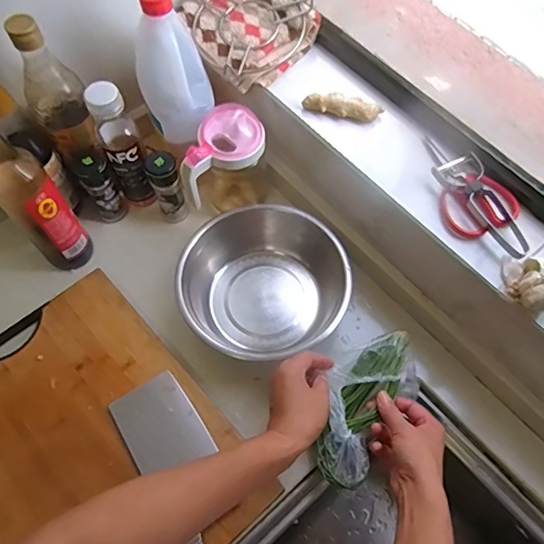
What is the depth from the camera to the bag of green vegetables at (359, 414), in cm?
57.1
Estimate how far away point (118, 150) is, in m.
0.606
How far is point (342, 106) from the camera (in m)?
0.576
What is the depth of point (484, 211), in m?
0.526
